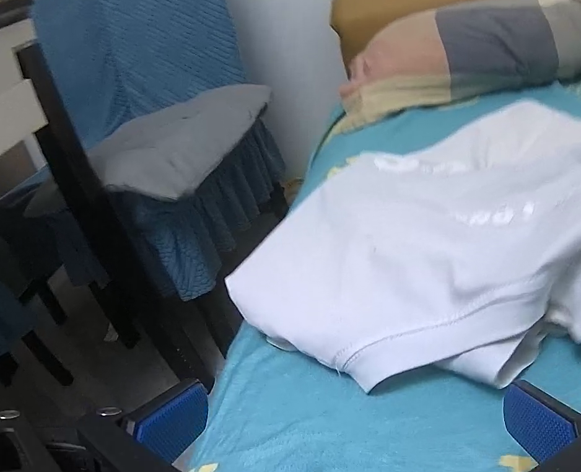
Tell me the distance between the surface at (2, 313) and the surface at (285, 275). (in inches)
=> It's about 33 inches.
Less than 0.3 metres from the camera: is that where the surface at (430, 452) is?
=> Yes
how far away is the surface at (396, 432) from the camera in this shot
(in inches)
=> Somewhere near 8 inches.
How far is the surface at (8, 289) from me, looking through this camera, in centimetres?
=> About 87 centimetres from the camera.
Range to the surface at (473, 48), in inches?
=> Close to 22 inches.
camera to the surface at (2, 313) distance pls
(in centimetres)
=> 85 centimetres from the camera.
